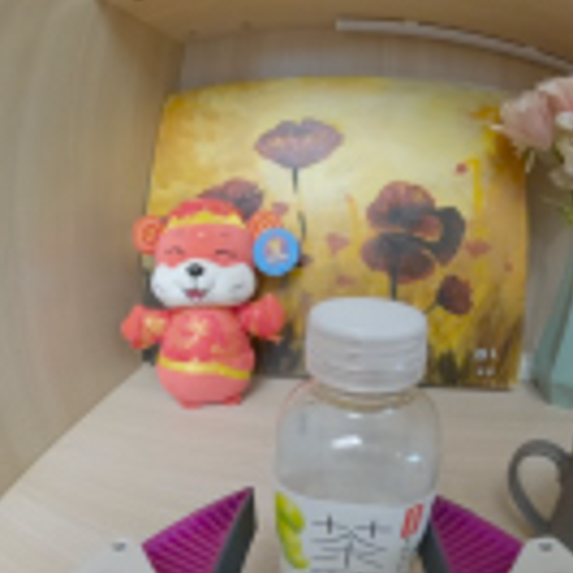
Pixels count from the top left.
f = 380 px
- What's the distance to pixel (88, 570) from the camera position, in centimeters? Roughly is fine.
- approx. 7 cm
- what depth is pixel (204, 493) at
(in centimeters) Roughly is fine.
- approx. 27 cm
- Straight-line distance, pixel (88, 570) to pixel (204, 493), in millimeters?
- approx. 217 mm
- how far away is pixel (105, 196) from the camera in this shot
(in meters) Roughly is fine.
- approx. 0.41 m
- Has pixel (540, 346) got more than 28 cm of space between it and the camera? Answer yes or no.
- yes
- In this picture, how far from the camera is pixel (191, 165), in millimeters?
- approx. 485 mm
